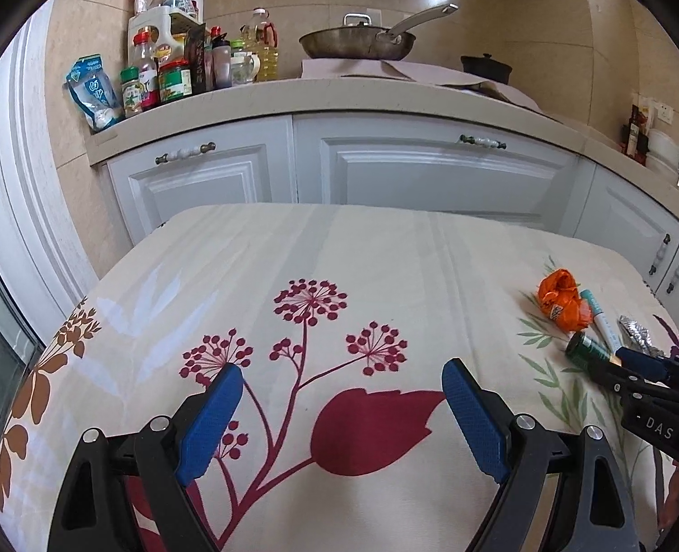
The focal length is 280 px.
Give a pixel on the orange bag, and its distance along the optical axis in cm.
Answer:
(561, 300), 17.1 cm

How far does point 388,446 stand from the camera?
123 mm

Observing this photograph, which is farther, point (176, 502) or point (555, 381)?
point (555, 381)

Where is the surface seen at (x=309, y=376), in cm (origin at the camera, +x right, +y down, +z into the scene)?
(-1.8, 6.1, 16.0)

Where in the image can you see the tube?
(602,318)

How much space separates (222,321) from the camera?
196 millimetres

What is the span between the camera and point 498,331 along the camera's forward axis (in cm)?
18.3

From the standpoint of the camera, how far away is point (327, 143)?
18.51 inches

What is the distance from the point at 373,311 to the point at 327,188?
38.4cm

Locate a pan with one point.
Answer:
[360,43]

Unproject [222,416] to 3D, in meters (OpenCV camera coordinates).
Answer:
(-0.045, 0.053, 0.089)

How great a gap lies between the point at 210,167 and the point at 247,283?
333 millimetres

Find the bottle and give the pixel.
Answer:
(588,350)

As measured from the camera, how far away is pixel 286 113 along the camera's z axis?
1.365 ft

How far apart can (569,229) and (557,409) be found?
815 millimetres

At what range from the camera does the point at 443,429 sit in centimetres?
12.8

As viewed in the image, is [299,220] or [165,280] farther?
[299,220]

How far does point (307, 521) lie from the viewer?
0.09 m

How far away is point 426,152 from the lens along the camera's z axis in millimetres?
506

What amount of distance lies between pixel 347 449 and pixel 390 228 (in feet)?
0.78

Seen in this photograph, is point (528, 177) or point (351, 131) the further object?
point (528, 177)
